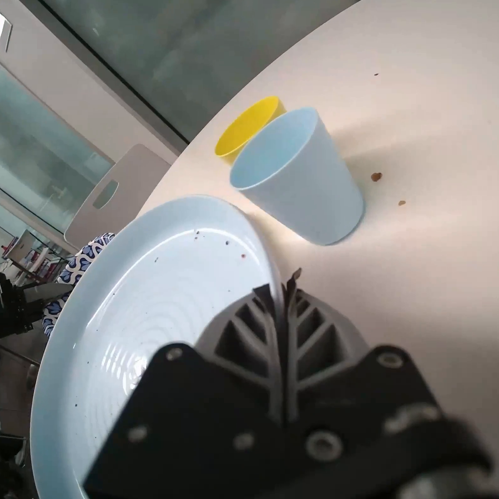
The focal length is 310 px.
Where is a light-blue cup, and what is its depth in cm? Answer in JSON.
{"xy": [301, 182], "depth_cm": 18.5}
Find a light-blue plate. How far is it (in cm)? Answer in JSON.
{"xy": [151, 318], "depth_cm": 20.5}
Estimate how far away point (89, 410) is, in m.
0.183
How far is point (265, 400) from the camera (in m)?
0.067
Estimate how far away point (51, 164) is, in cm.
217.0
